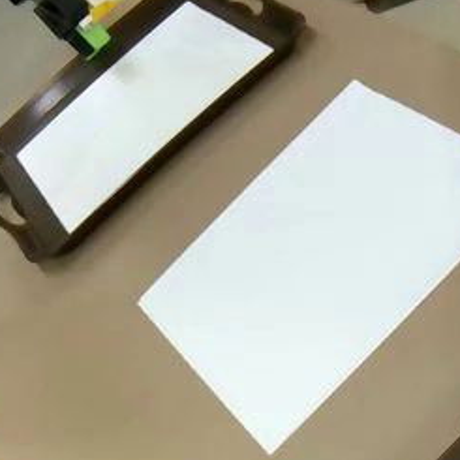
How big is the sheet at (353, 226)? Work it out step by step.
Real size ≈ 30.2 cm
Edges: (202, 378), (450, 129)
Size in the image = √((450 − 202)² + (378 − 129)²) = 351 px
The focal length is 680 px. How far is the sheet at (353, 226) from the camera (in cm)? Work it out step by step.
Depth = focal length × real size ÷ size in the image = 680 × 30.2 ÷ 351 = 58.5 cm
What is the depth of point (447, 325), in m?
0.491
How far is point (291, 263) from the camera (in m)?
0.568
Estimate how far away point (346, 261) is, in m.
0.549
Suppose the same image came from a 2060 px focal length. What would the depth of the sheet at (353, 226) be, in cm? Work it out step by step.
Depth = focal length × real size ÷ size in the image = 2060 × 30.2 ÷ 351 = 177.2 cm
